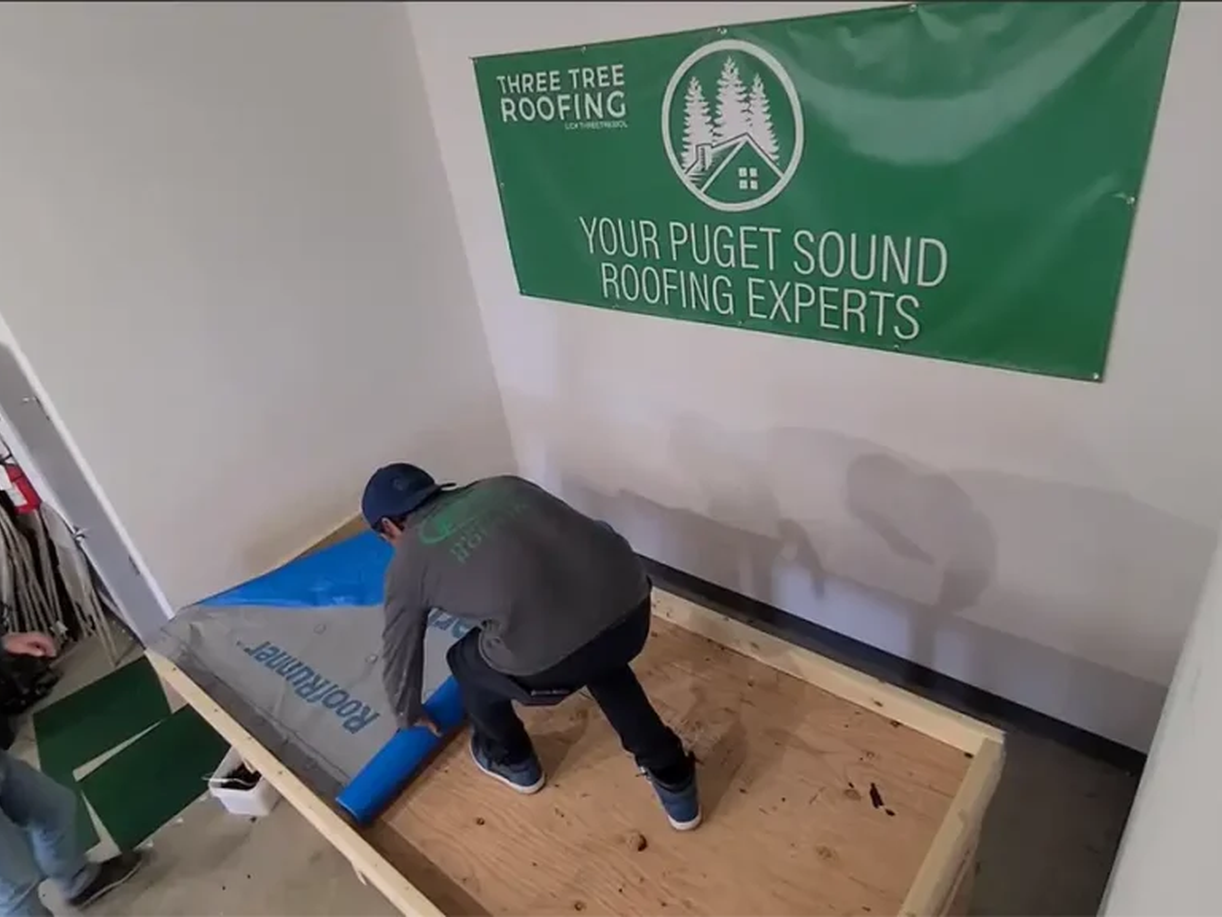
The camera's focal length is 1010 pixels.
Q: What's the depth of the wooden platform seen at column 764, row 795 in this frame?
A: about 2.653 m
